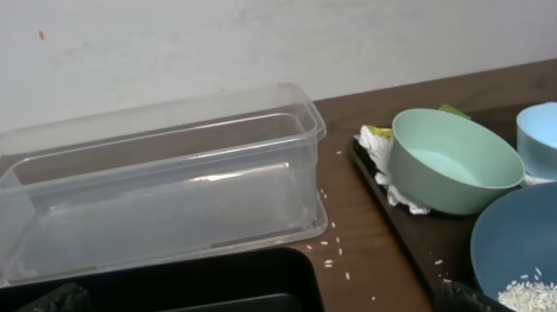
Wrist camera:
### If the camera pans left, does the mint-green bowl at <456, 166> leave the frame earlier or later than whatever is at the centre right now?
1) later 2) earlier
2)

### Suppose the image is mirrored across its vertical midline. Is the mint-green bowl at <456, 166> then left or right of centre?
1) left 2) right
1)

